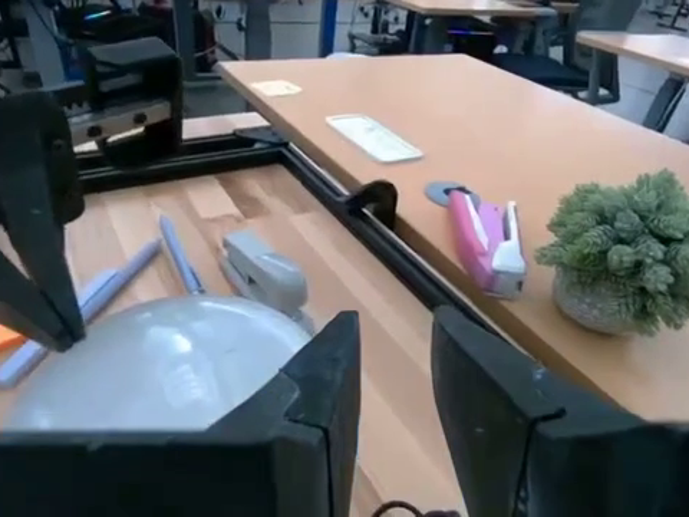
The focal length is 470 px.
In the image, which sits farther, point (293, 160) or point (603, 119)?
point (603, 119)

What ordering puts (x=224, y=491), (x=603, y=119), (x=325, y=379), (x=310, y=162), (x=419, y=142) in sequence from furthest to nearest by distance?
(x=603, y=119) > (x=419, y=142) > (x=310, y=162) > (x=325, y=379) > (x=224, y=491)

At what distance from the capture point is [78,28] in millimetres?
1793

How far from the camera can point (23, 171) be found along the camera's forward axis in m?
0.145

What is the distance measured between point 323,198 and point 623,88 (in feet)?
7.780

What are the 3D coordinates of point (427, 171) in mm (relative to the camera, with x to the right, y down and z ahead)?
(118, -124, 669)

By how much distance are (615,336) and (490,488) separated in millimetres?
430

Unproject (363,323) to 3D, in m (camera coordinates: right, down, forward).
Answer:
(0.017, 0.056, 0.406)

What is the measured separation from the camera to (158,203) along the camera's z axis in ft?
1.701

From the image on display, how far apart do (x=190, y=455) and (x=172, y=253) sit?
44.3 centimetres

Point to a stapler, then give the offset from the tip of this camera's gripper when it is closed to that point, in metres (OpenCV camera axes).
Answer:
(260,266), offset (-0.079, -0.012, 0.273)

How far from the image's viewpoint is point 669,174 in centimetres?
37.9

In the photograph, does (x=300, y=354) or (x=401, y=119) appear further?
(x=401, y=119)

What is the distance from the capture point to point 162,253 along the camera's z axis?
453 millimetres

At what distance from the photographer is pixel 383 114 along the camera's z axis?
84.0 cm

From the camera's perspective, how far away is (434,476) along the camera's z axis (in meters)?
0.303

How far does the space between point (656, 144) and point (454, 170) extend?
19.07 inches

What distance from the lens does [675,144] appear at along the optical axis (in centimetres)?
89.8
